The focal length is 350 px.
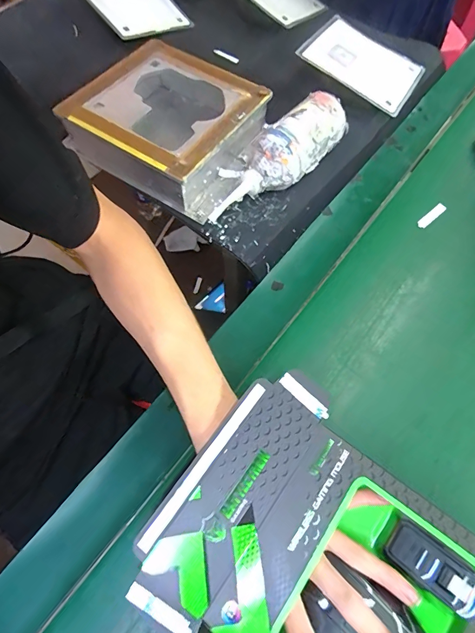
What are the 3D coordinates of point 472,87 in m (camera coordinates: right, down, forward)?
(0.372, -0.363, 0.558)

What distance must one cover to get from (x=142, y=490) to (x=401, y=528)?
225 millimetres

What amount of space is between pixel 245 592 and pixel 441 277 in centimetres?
36.8

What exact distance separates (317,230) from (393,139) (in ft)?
0.65

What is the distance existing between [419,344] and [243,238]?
0.775 ft

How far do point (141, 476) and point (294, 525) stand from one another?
6.04 inches

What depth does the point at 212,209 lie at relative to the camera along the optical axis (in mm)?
461

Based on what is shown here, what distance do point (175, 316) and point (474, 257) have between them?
14.15 inches

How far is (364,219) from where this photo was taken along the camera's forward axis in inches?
17.39

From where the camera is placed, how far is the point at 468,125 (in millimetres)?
510

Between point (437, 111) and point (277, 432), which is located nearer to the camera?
point (277, 432)

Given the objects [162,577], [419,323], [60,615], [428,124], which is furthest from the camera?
[428,124]

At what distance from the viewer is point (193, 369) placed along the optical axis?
0.30 meters

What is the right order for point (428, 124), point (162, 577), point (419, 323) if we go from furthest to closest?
point (428, 124) → point (419, 323) → point (162, 577)

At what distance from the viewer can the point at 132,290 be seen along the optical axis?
316 millimetres

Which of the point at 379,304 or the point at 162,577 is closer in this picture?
the point at 162,577

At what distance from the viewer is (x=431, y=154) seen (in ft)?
1.67

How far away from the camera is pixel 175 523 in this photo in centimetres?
25.4

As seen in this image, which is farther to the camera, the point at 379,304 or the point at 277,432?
the point at 379,304

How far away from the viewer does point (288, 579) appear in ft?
0.80

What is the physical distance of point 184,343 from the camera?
1.010 ft

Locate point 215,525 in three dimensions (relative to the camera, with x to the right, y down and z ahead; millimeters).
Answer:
(-16, 152, 257)

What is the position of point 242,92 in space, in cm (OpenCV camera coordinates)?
(0.6, -29.8, 46.9)
